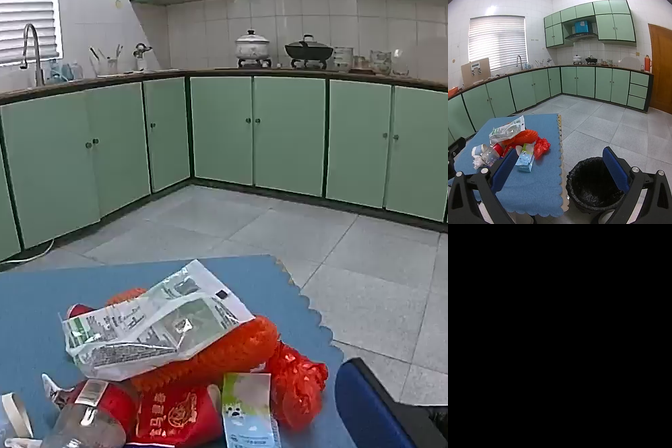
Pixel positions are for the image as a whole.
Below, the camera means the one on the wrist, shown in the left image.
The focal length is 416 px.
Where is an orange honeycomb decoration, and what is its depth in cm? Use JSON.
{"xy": [218, 355], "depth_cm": 37.5}
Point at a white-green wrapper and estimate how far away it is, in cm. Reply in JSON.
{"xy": [156, 325], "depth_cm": 37.2}
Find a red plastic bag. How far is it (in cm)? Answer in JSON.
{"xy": [299, 382], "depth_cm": 35.4}
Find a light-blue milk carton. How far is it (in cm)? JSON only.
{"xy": [252, 426], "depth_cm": 35.3}
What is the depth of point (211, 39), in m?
2.852
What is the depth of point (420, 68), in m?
2.032
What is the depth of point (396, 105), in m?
1.797
